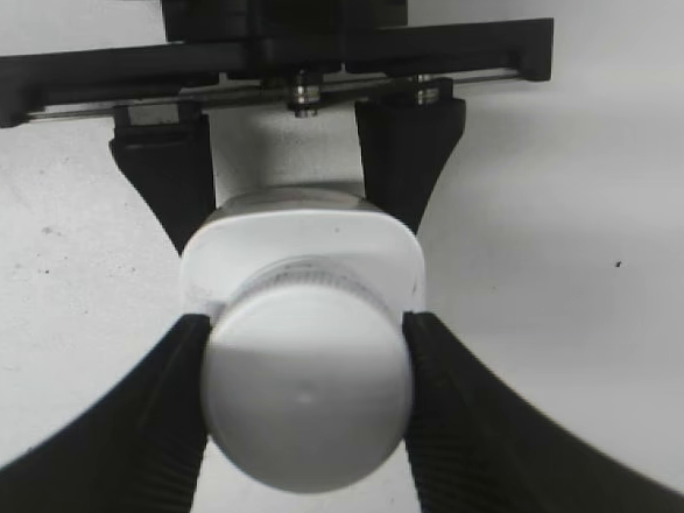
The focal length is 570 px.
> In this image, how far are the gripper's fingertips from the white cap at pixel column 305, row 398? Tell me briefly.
Close to 2.4 cm.
